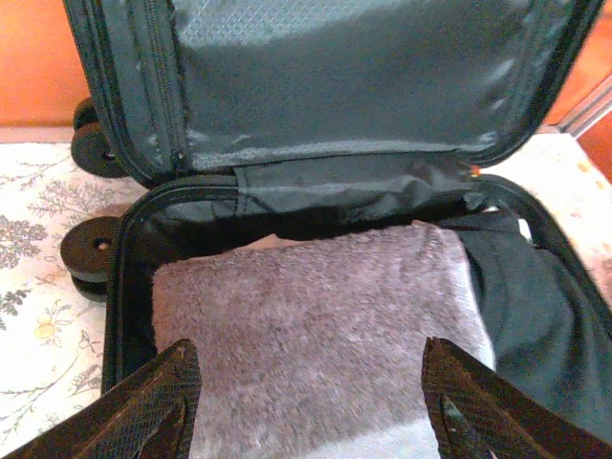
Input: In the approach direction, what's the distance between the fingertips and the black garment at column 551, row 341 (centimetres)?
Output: 13.5
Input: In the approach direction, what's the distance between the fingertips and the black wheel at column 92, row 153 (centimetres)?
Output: 22.2
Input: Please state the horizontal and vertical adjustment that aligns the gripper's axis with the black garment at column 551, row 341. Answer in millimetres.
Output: right 175 / down 121
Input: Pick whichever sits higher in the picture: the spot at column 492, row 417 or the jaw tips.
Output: the jaw tips
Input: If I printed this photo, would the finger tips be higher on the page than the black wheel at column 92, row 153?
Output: no
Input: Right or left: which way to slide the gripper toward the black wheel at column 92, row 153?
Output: left
